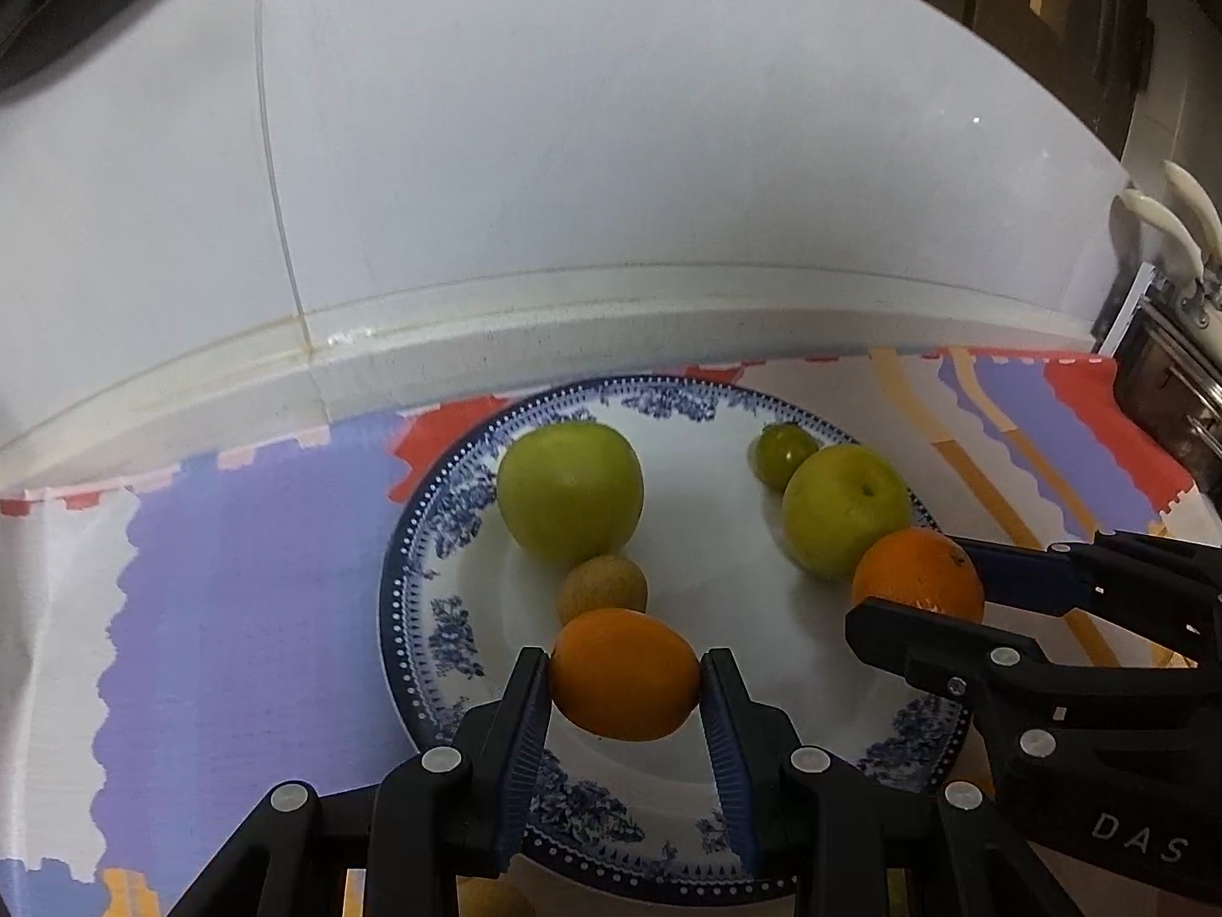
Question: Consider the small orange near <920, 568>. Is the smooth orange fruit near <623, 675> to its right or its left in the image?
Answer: left

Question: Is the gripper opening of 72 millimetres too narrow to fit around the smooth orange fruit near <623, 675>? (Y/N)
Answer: N

